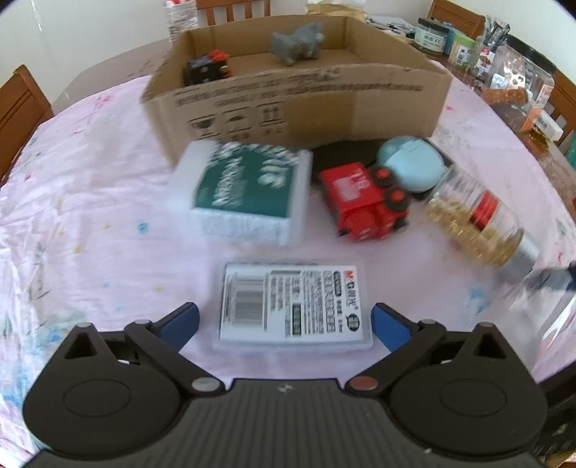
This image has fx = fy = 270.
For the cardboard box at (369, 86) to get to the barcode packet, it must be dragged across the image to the left.
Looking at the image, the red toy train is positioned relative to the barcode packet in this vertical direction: up.
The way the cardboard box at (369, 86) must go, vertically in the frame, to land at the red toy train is down.
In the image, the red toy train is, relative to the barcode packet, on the right.
